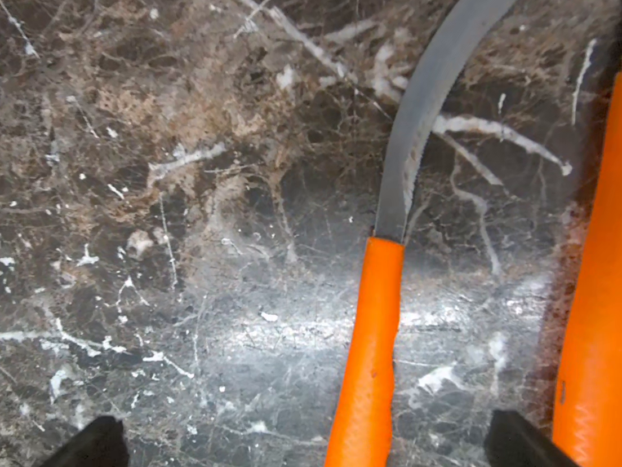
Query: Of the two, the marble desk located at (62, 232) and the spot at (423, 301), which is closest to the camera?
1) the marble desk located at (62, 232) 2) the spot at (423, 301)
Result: 2) the spot at (423, 301)
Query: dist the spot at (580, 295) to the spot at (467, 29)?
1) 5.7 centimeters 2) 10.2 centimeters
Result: 2) 10.2 centimeters
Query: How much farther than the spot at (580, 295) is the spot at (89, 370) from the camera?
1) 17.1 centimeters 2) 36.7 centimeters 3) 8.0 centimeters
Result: 3) 8.0 centimeters
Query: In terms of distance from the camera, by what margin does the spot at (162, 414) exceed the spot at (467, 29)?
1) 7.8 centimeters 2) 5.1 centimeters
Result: 1) 7.8 centimeters
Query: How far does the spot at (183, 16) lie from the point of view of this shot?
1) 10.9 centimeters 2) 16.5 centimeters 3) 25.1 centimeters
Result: 2) 16.5 centimeters
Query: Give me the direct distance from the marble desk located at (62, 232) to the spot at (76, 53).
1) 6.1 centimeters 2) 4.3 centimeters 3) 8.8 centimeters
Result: 3) 8.8 centimeters
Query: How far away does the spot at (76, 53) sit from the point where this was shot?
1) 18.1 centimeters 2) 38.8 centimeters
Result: 1) 18.1 centimeters
